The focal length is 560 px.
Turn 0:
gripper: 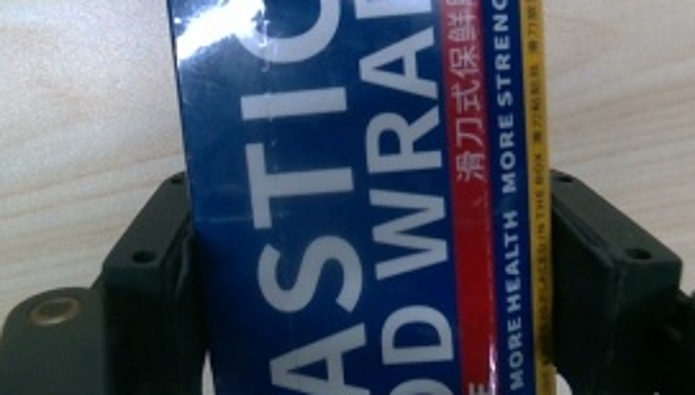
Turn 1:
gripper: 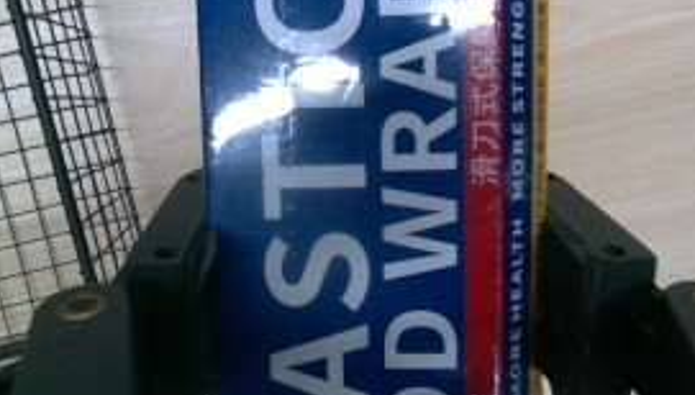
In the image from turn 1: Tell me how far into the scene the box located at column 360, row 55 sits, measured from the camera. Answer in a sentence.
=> In camera coordinates, the box located at column 360, row 55 has a depth of 3.0 in.
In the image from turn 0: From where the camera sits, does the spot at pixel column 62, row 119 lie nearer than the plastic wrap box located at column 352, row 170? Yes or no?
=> no
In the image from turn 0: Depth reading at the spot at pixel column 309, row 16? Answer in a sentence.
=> The z-distance from the camera to the spot at pixel column 309, row 16 is 2.9 in.
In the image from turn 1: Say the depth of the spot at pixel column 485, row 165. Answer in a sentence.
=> The camera is separated from the spot at pixel column 485, row 165 by 3.1 in.
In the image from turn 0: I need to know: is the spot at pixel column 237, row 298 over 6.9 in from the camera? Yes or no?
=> no
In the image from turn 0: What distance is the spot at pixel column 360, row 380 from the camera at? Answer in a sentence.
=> The camera sees the spot at pixel column 360, row 380 at a depth of 3.2 in.
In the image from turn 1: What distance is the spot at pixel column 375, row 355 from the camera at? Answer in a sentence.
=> In camera coordinates, the spot at pixel column 375, row 355 has a depth of 3.2 in.
